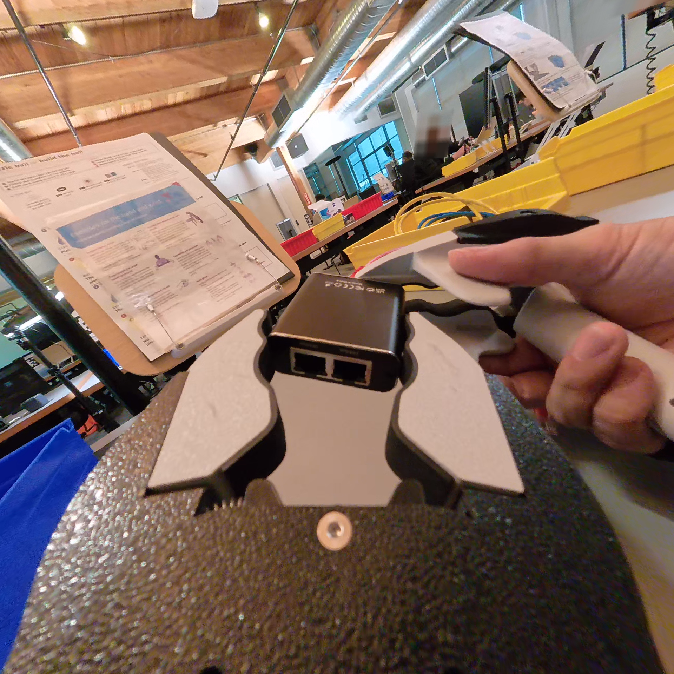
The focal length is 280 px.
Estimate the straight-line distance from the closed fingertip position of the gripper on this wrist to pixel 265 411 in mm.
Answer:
76

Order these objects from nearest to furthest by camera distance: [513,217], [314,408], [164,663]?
[164,663] → [513,217] → [314,408]

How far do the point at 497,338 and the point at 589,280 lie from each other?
51 mm

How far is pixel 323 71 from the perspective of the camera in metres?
4.049

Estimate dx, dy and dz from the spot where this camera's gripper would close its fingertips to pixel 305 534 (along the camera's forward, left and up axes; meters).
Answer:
(-0.095, 0.005, -0.045)

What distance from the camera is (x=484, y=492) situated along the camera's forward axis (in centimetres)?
5.9

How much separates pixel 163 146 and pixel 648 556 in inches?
32.87

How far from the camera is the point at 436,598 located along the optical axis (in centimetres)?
4.2

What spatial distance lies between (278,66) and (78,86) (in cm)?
263.2

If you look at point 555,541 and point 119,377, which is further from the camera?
point 119,377

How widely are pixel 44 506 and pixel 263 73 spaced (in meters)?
5.219

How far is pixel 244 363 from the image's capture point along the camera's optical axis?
0.302 feet

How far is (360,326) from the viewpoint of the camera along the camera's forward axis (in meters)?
0.113

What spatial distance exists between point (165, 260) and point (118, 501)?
1.704 feet

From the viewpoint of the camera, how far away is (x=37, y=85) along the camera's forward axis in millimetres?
2970

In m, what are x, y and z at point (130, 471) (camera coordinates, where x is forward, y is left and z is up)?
(0.062, 0.045, -0.029)

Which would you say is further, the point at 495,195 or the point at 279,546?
the point at 495,195

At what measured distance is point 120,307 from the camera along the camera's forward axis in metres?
0.434

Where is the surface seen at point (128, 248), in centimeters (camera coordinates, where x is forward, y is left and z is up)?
(46.9, 34.5, 14.6)

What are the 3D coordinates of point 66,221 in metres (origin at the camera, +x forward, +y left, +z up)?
(0.453, 0.434, 0.185)

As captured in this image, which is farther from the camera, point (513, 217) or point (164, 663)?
point (513, 217)

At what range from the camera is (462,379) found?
0.284 ft

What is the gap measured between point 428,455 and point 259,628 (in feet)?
0.142

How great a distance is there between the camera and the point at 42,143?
383.5cm

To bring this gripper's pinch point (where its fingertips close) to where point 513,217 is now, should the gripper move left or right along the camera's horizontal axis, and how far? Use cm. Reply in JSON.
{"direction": "right", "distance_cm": 8.7}

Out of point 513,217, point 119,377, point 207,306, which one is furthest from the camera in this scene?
point 119,377

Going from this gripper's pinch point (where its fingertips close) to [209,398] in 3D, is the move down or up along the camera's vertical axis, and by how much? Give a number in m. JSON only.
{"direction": "down", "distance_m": 0.028}
